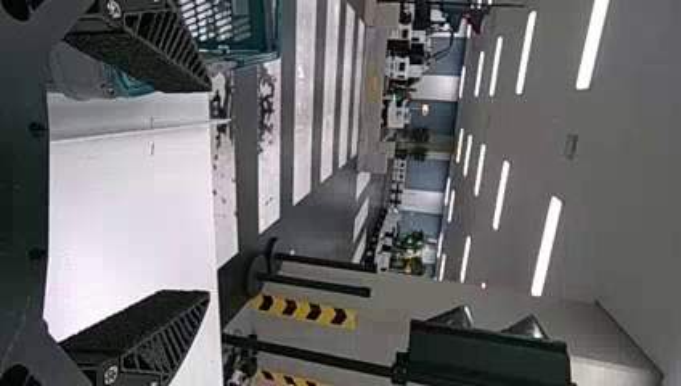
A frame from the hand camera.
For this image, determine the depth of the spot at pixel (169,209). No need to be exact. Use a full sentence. The spot at pixel (169,209) is at a depth of 0.5 m.
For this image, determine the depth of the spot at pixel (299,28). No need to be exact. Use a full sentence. The spot at pixel (299,28) is at a depth of 3.0 m.
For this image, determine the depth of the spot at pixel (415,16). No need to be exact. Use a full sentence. The spot at pixel (415,16) is at a depth of 8.9 m.
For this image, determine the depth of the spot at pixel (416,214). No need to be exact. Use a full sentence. The spot at pixel (416,214) is at a depth of 12.4 m.
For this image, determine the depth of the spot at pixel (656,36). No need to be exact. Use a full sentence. The spot at pixel (656,36) is at a depth of 2.5 m.
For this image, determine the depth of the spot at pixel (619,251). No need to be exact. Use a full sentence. The spot at pixel (619,251) is at a depth of 2.6 m.
